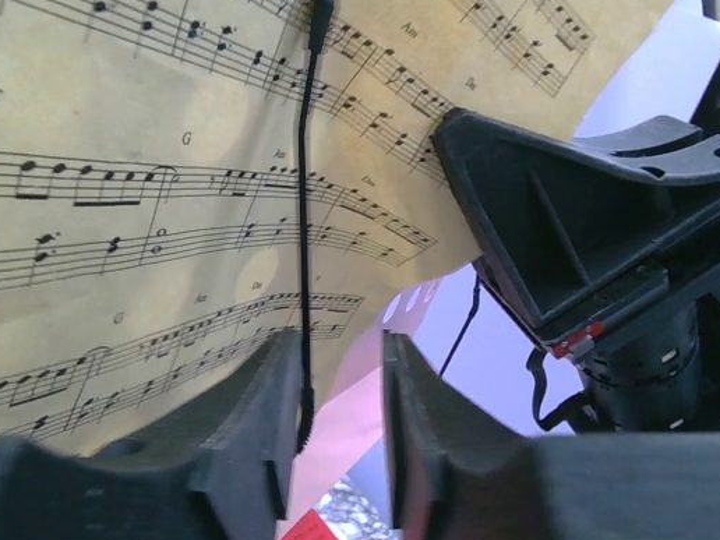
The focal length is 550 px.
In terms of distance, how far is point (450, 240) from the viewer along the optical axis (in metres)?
0.200

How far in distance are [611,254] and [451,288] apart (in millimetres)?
797

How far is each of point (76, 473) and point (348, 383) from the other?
0.949 feet

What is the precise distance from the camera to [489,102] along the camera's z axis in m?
0.168

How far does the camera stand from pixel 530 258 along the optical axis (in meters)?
0.194

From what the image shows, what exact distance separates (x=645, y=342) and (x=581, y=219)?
2.65 inches

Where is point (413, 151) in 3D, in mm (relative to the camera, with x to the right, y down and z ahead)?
(16, -36, 167)

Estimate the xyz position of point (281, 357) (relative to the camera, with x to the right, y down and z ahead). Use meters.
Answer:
(-0.018, 0.021, 0.128)

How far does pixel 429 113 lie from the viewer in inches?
6.35

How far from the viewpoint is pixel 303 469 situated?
256 mm

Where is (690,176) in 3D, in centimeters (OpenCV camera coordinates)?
(11.2, -3.2, 18.2)

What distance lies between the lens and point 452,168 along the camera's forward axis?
0.167m

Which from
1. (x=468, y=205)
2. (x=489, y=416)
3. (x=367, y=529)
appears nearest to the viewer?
(x=489, y=416)

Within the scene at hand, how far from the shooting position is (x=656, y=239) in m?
0.189

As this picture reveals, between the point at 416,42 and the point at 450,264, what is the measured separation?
0.291 ft

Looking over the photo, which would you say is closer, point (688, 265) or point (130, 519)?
point (130, 519)

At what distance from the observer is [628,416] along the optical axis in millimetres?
263

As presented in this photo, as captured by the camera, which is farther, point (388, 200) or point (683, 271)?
point (683, 271)

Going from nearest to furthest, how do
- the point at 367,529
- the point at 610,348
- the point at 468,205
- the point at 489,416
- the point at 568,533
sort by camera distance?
the point at 568,533
the point at 489,416
the point at 468,205
the point at 610,348
the point at 367,529

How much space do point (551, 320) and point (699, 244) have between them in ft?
0.218

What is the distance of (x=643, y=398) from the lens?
0.250m

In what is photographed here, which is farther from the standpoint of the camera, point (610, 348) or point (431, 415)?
point (610, 348)

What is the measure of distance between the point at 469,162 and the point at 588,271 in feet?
0.205
